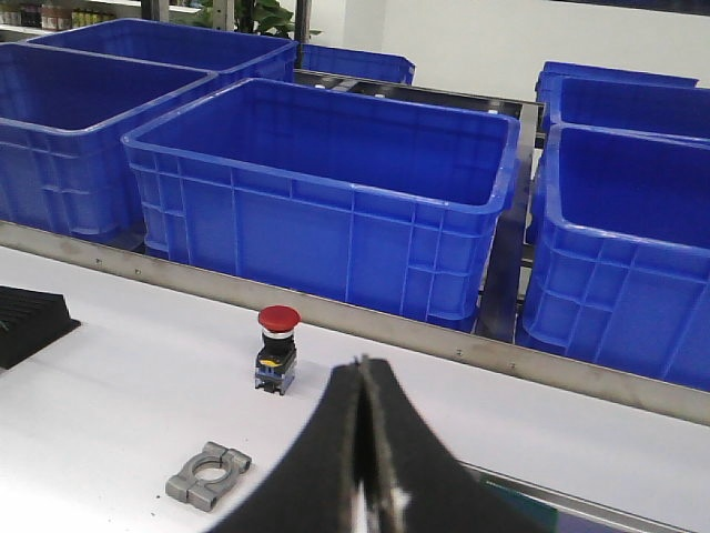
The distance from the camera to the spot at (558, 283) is 53.8 centimetres.
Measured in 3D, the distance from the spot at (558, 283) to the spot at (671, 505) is 20.5 centimetres.
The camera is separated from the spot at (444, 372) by 57.8 centimetres.
